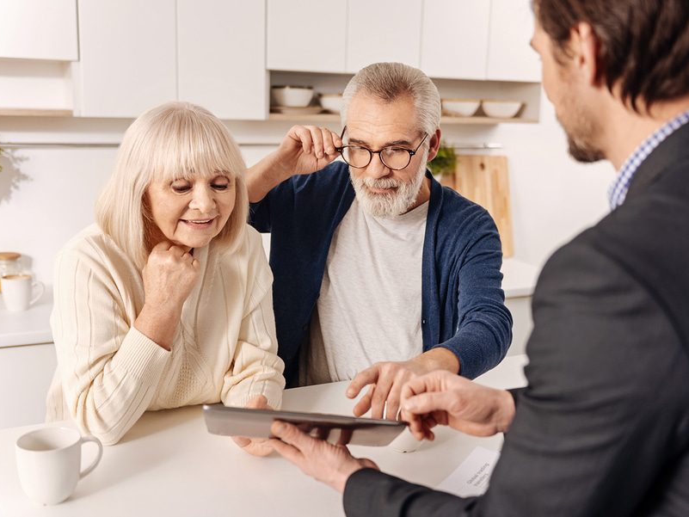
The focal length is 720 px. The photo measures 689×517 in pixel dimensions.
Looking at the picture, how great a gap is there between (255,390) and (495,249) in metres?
0.73

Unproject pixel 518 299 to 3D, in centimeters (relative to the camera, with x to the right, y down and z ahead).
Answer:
(71, 17, 293)

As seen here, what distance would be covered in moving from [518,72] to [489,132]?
0.38 meters

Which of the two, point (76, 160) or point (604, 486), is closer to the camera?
point (604, 486)

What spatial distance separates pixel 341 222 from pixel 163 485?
932mm

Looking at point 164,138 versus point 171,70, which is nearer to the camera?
point 164,138

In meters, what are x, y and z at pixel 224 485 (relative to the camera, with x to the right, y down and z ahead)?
(-0.20, 0.37, 1.18)

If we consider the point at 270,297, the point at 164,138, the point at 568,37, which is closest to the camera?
the point at 568,37

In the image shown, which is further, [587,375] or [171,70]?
[171,70]

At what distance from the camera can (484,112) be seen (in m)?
3.29

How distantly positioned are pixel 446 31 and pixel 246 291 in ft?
6.05

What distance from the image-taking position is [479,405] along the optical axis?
3.58ft

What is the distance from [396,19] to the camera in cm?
286

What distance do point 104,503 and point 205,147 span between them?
647 millimetres

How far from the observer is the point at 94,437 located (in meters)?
1.19

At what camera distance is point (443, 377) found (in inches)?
44.0

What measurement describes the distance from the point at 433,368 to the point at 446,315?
0.45 metres

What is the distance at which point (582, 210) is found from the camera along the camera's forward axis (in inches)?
146

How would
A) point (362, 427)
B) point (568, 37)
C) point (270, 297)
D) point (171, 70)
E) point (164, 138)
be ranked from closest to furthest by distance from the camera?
1. point (568, 37)
2. point (362, 427)
3. point (164, 138)
4. point (270, 297)
5. point (171, 70)

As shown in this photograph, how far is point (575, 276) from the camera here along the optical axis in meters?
0.69

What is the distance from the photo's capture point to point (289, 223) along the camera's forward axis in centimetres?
192

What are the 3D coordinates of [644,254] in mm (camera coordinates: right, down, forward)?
(281, -4, 669)

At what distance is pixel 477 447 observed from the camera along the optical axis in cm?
134
